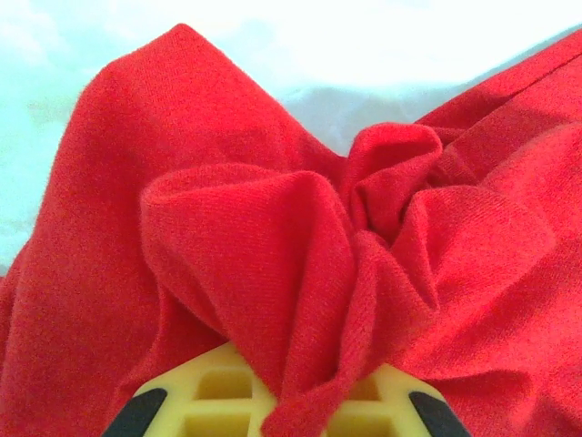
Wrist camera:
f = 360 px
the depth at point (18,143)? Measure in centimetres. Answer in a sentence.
Point (18,143) has a depth from the camera of 14.4 centimetres.

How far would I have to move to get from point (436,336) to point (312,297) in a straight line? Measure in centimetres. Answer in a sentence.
Going straight from point (436,336) to point (312,297) covers 5.4 centimetres.

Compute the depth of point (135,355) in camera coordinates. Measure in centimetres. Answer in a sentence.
Relative to the camera, point (135,355) sits at a depth of 10.5 centimetres.

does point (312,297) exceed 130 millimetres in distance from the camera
no

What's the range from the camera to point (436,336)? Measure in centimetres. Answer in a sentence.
Along the camera's viewing axis, point (436,336) is 10.3 centimetres out.

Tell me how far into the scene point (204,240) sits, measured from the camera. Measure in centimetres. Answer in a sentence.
The z-distance from the camera to point (204,240) is 7.3 centimetres.

